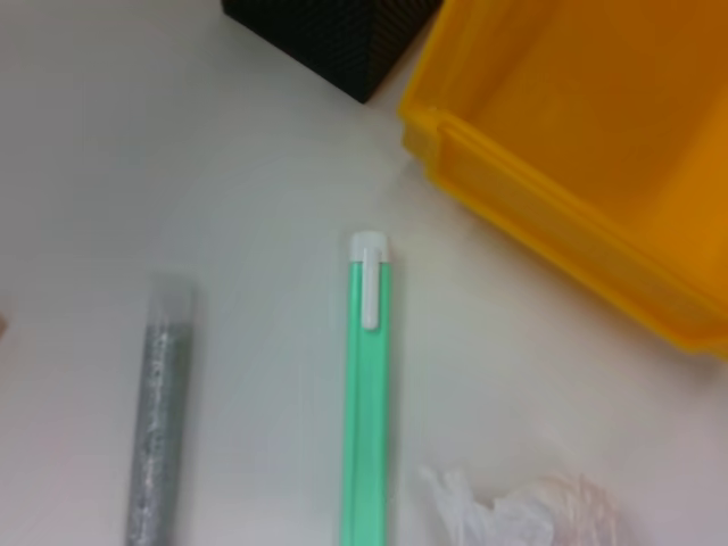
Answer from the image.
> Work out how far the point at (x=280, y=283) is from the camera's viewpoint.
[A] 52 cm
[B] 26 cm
[B]
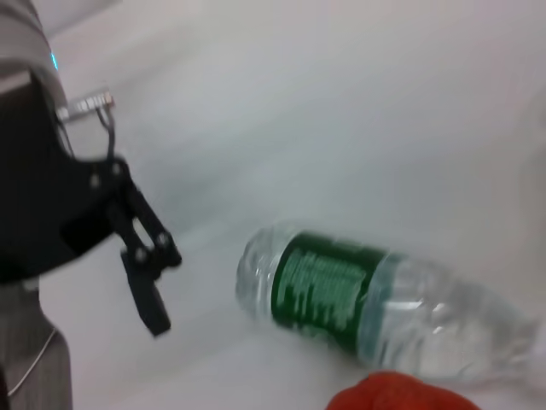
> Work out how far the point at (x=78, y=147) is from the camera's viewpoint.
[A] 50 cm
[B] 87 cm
[A]
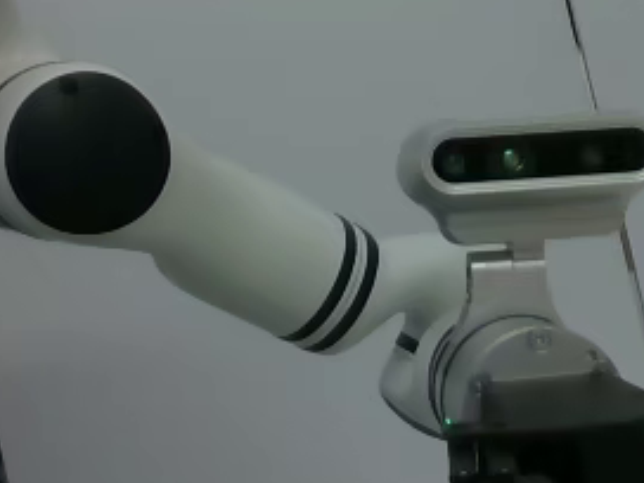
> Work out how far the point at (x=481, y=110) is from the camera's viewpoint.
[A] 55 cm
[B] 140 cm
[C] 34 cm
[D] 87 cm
[D]
